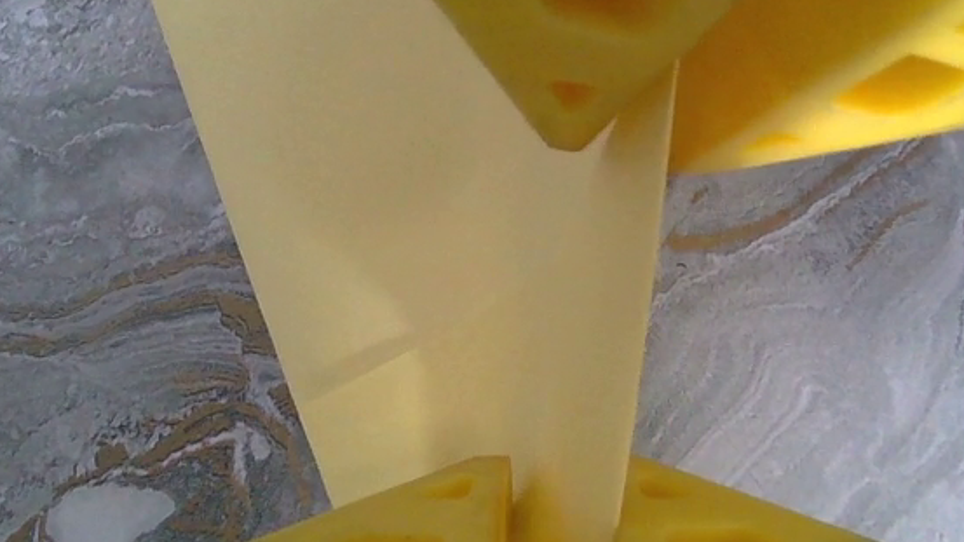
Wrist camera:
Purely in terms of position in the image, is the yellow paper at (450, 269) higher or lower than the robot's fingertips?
higher
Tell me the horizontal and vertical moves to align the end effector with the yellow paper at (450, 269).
0.017 metres left; 0.018 metres up
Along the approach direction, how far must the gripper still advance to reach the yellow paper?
approximately 0.031 metres
